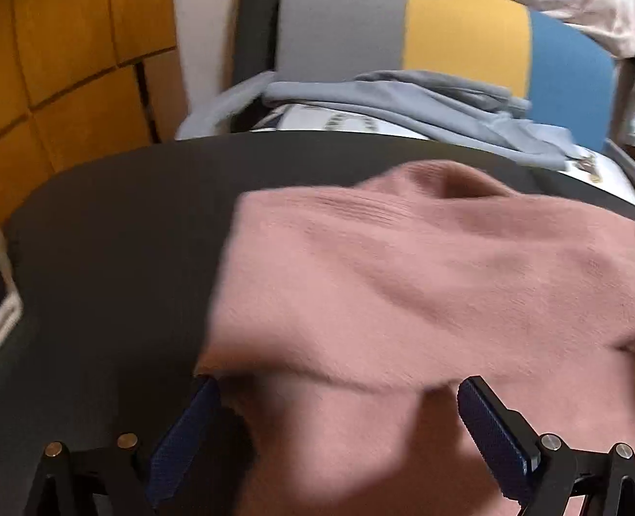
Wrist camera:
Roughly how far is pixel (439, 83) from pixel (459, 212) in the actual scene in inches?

about 25.1 inches

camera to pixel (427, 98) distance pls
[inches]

about 22.7 inches

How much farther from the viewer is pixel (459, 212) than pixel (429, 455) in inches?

about 3.0 inches

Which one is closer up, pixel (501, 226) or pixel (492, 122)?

pixel (501, 226)

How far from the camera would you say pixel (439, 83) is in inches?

about 23.8 inches

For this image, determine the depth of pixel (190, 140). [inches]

about 13.3 inches

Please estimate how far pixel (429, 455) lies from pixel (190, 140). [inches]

about 15.5 inches

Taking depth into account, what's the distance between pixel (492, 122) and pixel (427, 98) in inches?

about 6.7 inches

